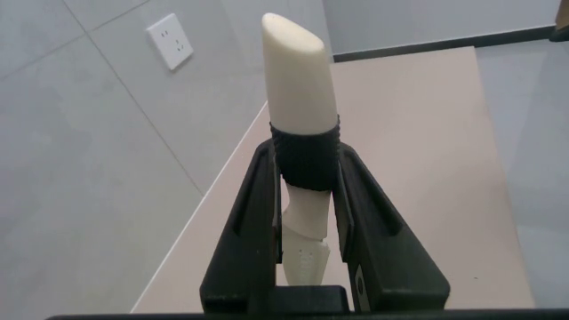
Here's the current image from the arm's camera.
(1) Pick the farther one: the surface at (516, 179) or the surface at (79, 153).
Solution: The surface at (516, 179), it's more distant.
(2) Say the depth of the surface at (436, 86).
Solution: Looks like 733 millimeters.
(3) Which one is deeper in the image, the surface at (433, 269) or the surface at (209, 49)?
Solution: I'd go with the surface at (209, 49).
